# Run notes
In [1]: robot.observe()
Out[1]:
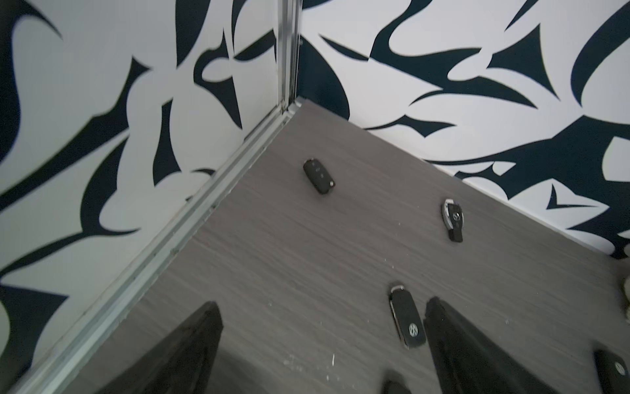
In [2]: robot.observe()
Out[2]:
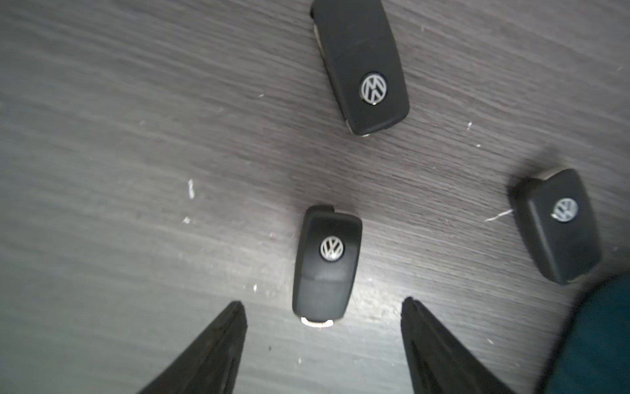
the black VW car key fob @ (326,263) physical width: 34 millimeters
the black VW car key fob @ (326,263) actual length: 62 millimeters
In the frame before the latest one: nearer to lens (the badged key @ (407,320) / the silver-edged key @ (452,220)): The badged key
